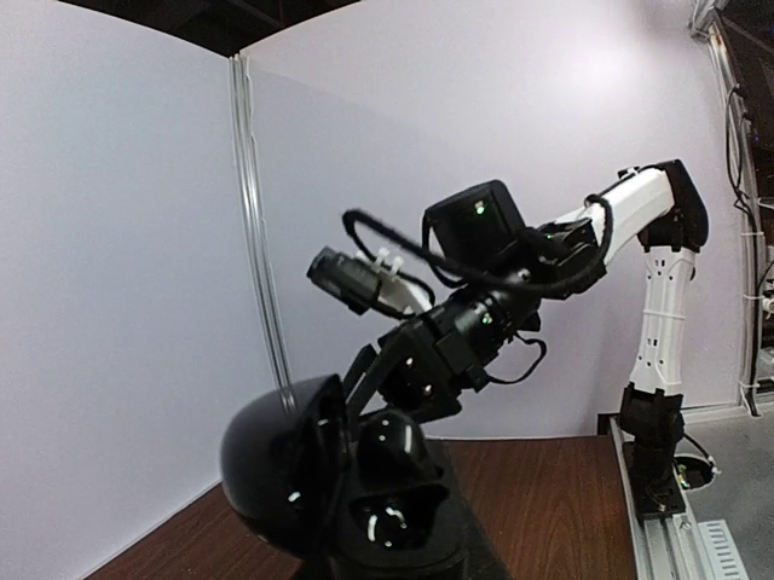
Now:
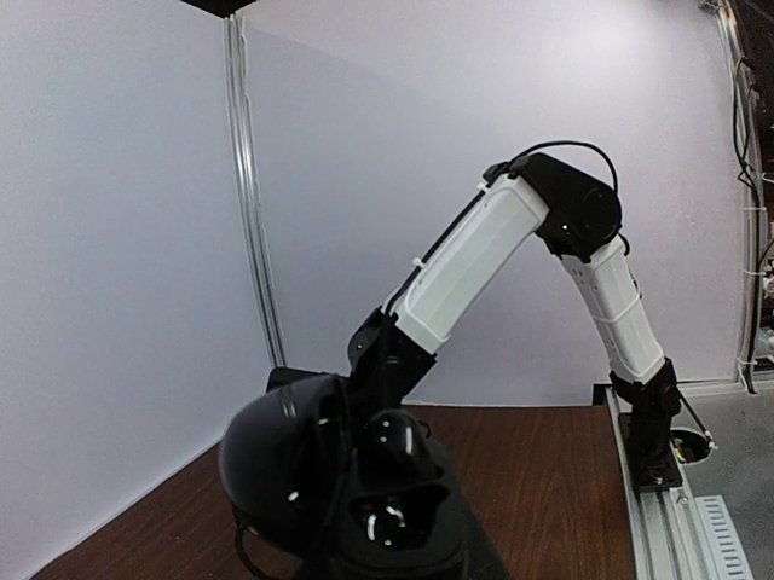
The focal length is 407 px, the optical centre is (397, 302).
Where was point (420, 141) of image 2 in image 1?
[422, 180]
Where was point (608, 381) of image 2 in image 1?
[616, 406]
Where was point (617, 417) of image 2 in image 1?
[621, 446]
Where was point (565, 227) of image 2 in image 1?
moved
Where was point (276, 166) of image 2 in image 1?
[282, 204]
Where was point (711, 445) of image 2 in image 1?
[714, 470]
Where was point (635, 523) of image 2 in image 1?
[639, 550]
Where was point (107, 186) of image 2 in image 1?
[116, 225]
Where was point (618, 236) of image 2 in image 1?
moved
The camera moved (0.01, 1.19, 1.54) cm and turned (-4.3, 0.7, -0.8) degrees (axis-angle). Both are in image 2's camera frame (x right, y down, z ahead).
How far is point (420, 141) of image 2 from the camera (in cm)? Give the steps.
Same point in image 1: (422, 180)
Lens distortion: too large to triangulate
Estimated depth ≈ 73.2 cm
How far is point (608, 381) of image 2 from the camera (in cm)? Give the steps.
Same point in image 1: (616, 406)
Lens distortion: too large to triangulate
Estimated depth ≈ 71.0 cm
